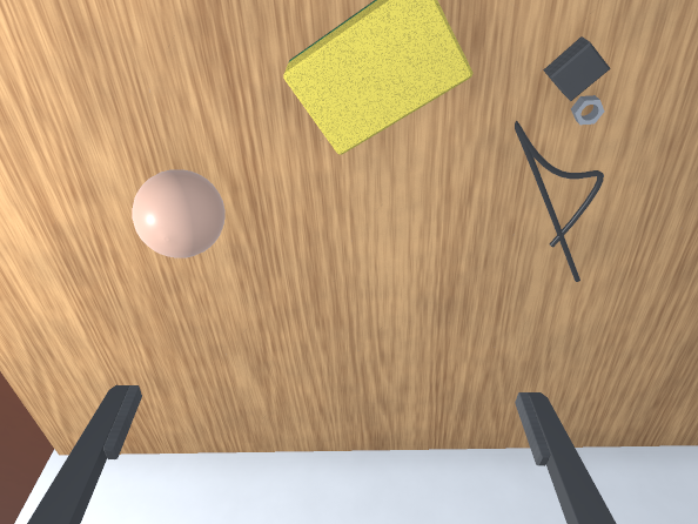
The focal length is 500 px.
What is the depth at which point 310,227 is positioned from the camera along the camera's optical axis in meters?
0.467

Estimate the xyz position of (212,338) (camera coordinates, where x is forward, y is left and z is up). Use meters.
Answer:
(0.558, 0.152, -0.086)

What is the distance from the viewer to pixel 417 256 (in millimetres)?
486

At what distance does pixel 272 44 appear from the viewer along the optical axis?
369 millimetres

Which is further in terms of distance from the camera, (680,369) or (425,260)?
(680,369)

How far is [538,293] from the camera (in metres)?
0.511

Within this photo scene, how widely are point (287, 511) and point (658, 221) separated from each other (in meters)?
0.524

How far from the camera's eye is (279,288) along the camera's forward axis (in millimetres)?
512

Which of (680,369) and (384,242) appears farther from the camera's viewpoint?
(680,369)

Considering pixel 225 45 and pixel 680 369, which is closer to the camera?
pixel 225 45

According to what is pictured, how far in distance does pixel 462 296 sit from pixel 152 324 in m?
0.334

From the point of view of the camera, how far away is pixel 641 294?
1.675 feet

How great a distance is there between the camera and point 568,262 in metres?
0.483

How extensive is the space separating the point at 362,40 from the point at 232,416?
0.490m

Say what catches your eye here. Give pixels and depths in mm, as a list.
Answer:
- ball [178, 213]: 381 mm
- block [577, 68]: 359 mm
- nut [594, 113]: 393 mm
- sponge [378, 65]: 343 mm

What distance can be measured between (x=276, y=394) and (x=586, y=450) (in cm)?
41.5

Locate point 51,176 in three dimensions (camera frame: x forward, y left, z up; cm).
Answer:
(43.8, 26.2, 7.5)

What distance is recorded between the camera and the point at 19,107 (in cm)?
40.0
